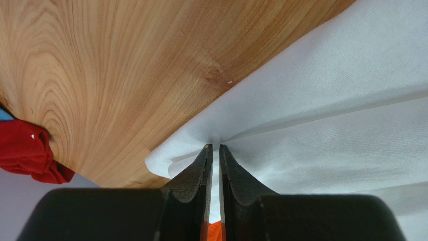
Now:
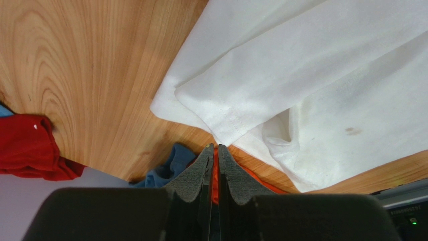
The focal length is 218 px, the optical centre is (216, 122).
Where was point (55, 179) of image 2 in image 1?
[44, 181]
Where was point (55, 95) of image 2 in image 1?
[57, 116]
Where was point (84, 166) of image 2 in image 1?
[74, 173]
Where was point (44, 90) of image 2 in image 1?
[47, 110]
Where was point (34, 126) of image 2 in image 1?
[32, 136]
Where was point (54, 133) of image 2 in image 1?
[50, 142]
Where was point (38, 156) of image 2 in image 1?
[31, 158]
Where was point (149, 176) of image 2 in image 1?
hidden
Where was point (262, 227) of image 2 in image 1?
on the gripper
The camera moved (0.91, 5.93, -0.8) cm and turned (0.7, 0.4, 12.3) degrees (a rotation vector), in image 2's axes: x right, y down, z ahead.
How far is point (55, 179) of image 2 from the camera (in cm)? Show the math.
In image 1: (44, 181)
Lens distortion: small
Without the rotation = (44, 181) rotated by (-0.7, -0.4, -12.3) degrees = (58, 220)
Parallax in y = 220 - 179 = 41 px
Pixels from centre = 220 - 122 = 98 px
Depth = (focal length * move down - pixels from centre * move ahead) / parallax = (218 * 5.93 - 98 * (-0.8)) / 41 = (1292.74 - (-78.4)) / 41 = 1371.14 / 41 = 33.4 cm
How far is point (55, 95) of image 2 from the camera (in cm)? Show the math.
In image 1: (57, 116)
Lens distortion: small
Without the rotation = (57, 116) rotated by (-0.7, -0.4, -12.3) degrees = (57, 153)
Parallax in y = 153 - 95 = 58 px
Pixels from centre = 153 - 122 = 31 px
Depth = (focal length * move down - pixels from centre * move ahead) / parallax = (218 * 5.93 - 31 * (-0.8)) / 58 = (1292.74 - (-24.8)) / 58 = 1317.54 / 58 = 22.7 cm
